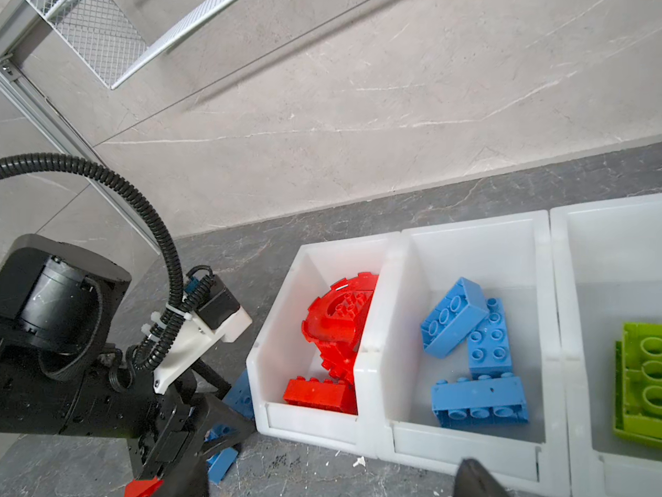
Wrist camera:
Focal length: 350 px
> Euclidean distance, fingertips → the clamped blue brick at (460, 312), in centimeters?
21.6 cm
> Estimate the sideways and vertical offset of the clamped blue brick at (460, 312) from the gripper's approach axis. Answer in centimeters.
10.5 cm to the right and 6.7 cm down
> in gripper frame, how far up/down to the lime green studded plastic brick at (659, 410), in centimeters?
6.7 cm down
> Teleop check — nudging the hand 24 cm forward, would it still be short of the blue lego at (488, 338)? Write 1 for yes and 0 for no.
0
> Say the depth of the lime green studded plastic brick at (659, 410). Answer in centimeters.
19.8 cm
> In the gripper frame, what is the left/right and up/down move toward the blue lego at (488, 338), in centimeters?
12.8 cm to the right and 8.6 cm down
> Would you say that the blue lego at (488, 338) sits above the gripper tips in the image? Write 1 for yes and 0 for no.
1
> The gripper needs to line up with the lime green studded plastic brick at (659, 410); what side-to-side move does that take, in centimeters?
18.6 cm to the right
